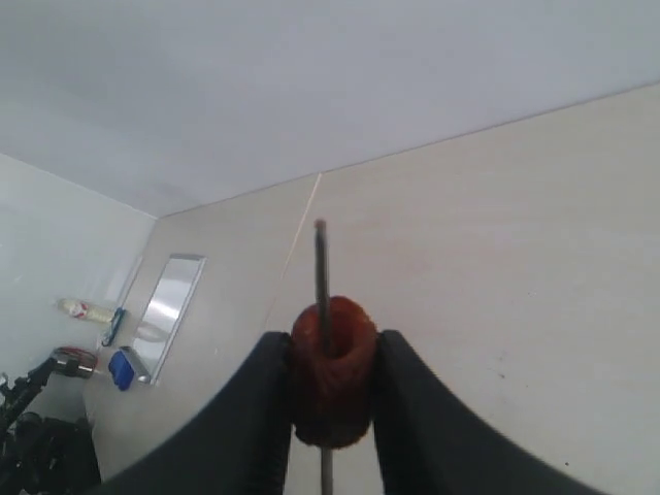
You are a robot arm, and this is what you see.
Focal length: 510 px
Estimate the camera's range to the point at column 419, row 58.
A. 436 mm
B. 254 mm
A
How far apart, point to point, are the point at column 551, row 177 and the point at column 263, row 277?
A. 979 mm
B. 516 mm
B
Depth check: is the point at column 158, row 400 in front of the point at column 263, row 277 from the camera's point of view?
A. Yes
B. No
B
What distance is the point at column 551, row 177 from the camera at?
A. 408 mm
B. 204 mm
A
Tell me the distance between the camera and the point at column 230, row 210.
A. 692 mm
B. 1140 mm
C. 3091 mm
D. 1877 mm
B
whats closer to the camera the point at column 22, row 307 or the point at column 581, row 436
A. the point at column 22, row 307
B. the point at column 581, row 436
B
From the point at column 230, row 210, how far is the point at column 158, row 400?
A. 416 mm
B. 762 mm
A
